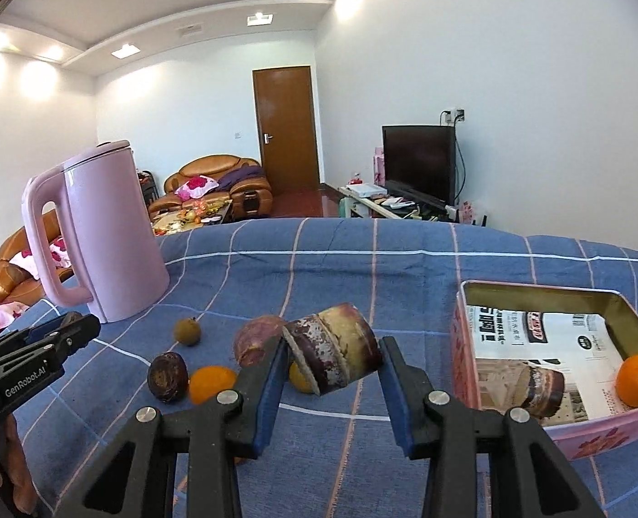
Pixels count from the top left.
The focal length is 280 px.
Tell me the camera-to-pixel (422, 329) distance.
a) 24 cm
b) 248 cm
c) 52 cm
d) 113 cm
a) 24 cm
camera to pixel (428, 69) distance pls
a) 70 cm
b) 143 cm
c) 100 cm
b) 143 cm
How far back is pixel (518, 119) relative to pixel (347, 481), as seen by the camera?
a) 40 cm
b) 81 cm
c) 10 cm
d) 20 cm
b) 81 cm
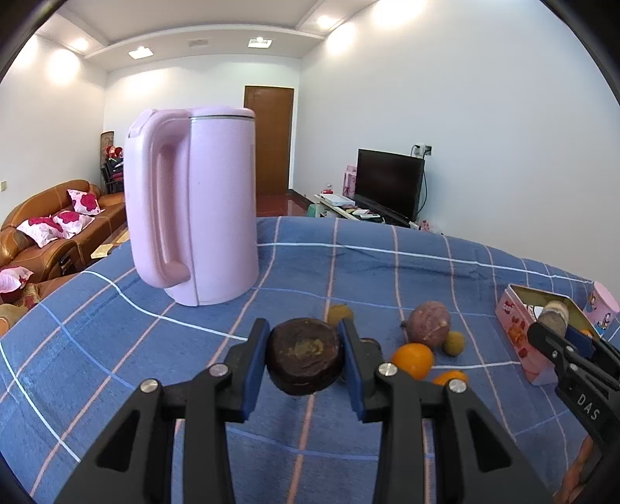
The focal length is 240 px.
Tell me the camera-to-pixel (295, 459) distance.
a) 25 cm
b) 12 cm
b) 12 cm
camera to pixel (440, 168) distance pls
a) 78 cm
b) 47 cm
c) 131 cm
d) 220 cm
c) 131 cm
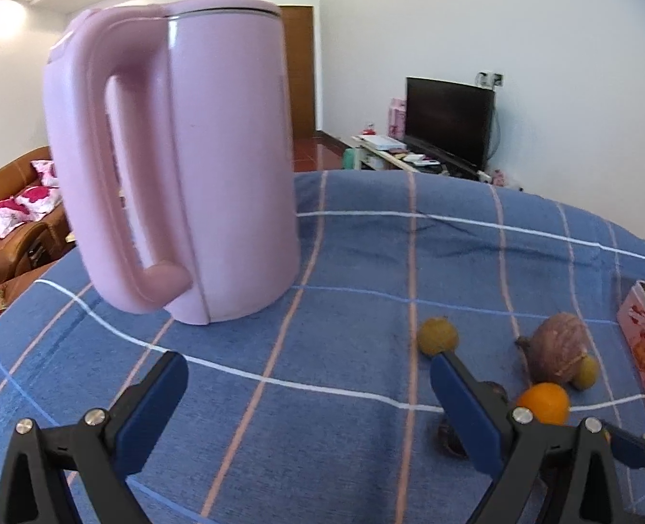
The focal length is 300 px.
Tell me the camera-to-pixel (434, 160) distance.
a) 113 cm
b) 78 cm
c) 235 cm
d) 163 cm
d) 163 cm
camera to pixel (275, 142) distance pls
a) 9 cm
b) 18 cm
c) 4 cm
b) 18 cm
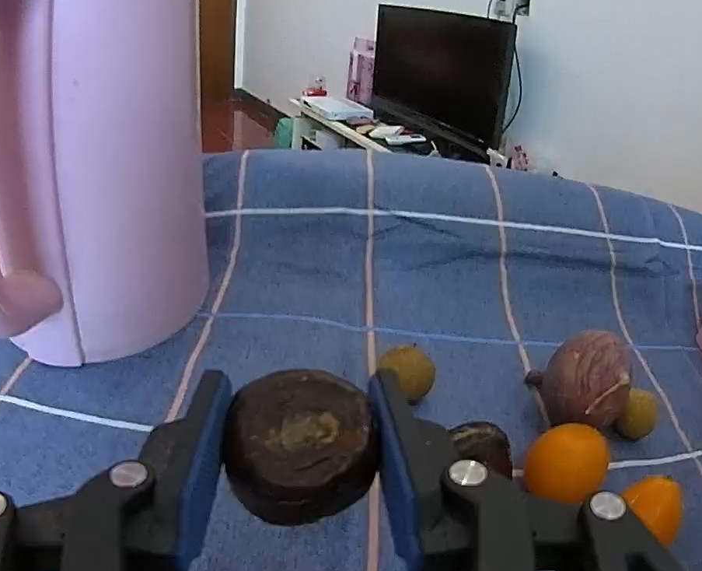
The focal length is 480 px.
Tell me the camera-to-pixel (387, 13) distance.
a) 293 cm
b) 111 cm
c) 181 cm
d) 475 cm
c) 181 cm
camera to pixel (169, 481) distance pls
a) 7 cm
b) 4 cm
a) 7 cm
